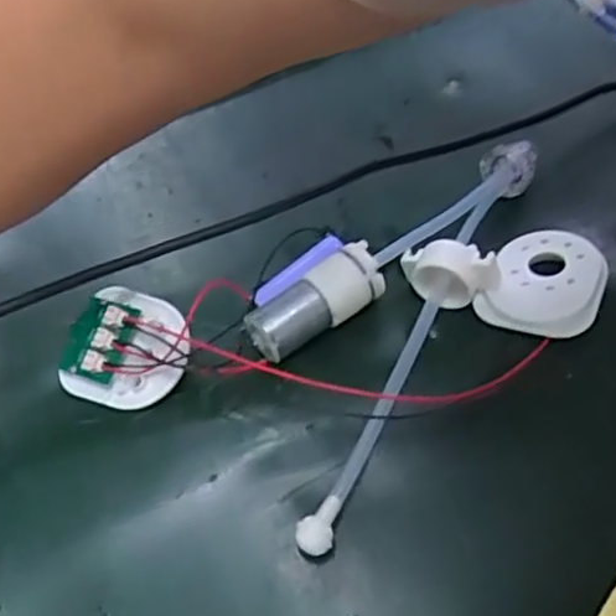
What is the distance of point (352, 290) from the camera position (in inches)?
12.67

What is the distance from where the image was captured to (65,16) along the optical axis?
23.5cm

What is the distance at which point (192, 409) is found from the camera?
313mm

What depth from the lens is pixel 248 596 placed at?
10.72 inches

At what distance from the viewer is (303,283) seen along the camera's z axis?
32.4cm

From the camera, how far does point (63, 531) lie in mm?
290

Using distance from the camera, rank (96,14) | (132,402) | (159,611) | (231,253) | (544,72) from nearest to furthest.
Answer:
(96,14), (159,611), (132,402), (231,253), (544,72)

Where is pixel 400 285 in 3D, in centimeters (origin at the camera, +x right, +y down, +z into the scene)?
(4.2, -1.0, 34.1)

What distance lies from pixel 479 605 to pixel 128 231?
23.3cm

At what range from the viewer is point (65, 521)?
0.958 ft

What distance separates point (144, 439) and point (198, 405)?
2.6 centimetres

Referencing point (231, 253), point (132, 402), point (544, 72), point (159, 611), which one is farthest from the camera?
point (544, 72)

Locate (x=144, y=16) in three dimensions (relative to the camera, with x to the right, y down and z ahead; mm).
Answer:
(-53, -95, 246)

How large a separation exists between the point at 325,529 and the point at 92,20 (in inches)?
7.54

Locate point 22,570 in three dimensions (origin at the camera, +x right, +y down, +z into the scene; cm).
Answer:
(-10.6, 9.8, 28.1)

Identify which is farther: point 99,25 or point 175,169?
point 175,169

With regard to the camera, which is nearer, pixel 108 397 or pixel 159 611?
pixel 159 611

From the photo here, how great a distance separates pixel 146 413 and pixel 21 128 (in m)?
0.122

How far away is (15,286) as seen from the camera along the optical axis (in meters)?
0.360

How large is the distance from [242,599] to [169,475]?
57 millimetres

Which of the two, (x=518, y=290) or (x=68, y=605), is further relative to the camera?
(x=518, y=290)

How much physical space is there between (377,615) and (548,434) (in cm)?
9.7

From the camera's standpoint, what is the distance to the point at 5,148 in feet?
0.845
